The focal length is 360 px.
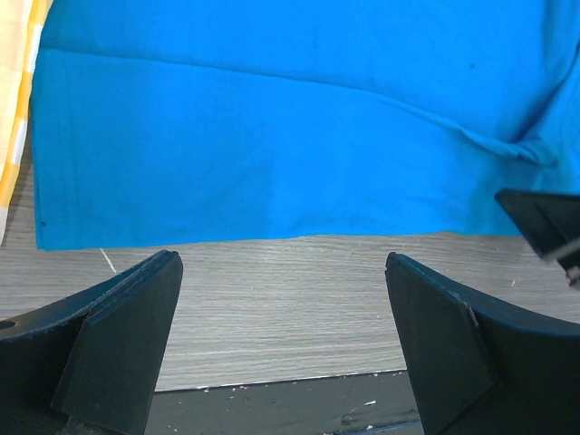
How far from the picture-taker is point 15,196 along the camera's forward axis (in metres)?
0.212

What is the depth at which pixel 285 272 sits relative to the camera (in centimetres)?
29.2

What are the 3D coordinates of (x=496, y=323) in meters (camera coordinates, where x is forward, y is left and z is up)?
(0.076, -0.044, -0.023)

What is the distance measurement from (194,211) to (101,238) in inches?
2.43

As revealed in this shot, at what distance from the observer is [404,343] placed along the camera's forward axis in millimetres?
130

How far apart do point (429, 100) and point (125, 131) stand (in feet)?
0.842

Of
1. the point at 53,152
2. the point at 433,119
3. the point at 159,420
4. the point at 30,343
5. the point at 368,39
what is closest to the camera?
the point at 30,343

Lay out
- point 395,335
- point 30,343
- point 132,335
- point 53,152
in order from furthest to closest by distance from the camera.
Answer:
point 395,335, point 53,152, point 132,335, point 30,343

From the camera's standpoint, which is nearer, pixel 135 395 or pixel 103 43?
pixel 135 395

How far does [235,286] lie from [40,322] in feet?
0.661

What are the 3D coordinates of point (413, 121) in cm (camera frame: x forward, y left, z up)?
(31.8, -11.0, 8.8)

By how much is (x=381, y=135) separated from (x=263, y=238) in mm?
135

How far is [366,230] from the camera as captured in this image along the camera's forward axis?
31.4 cm

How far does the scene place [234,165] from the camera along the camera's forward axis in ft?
0.853

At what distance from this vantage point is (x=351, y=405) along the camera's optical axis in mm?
339

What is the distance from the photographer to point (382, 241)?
0.327 metres

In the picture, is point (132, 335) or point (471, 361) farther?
point (132, 335)

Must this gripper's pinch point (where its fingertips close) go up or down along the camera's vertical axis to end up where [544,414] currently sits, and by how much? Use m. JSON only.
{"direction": "down", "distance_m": 0.017}

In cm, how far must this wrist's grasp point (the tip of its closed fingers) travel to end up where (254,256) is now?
13.3

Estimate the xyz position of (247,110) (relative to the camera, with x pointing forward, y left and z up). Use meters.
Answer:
(0.258, 0.031, 0.079)

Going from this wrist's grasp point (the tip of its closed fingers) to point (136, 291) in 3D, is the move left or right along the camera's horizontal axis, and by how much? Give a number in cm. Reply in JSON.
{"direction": "left", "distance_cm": 4.3}

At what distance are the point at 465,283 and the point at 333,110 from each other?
0.237 m

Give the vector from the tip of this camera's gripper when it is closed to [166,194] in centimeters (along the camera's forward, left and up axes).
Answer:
(9.5, 8.2, 3.5)

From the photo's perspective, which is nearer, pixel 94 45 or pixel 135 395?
pixel 135 395

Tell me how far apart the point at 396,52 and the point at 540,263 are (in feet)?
1.034

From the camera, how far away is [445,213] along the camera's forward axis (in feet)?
1.139

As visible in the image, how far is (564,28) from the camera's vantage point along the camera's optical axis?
0.373m
